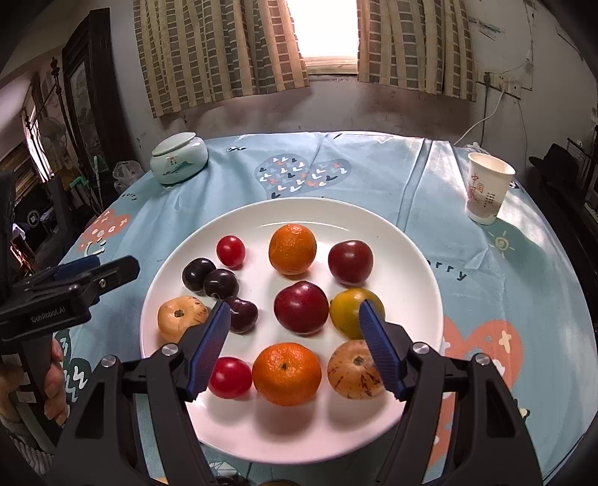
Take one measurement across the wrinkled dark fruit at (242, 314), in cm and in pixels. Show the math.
Real size ~ 2.8 cm
Edges: (240, 298), (246, 332)
Size in the image = sqrt((246 - 240)**2 + (332 - 298)**2) = 35 px
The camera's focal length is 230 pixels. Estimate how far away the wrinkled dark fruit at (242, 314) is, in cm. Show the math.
Distance = focal length * real size / size in the image = 230 * 2.8 / 35 = 18.4 cm
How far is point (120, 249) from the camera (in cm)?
28.8
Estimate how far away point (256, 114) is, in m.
0.957
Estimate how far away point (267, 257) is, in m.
0.243
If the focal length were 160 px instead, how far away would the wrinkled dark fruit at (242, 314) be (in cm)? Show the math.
Distance = focal length * real size / size in the image = 160 * 2.8 / 35 = 12.8 cm
